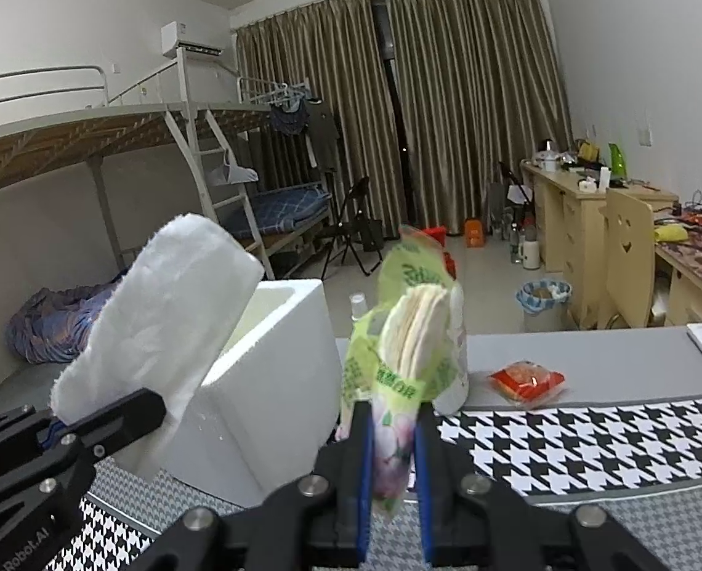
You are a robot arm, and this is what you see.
> Is it pixel (390, 73) or pixel (442, 356) that's farther from the camera?
pixel (390, 73)
> For pixel (338, 332) and pixel (510, 181), which is farther from the camera?
pixel (510, 181)
> the depth at pixel (665, 488)?
roughly 0.21 m
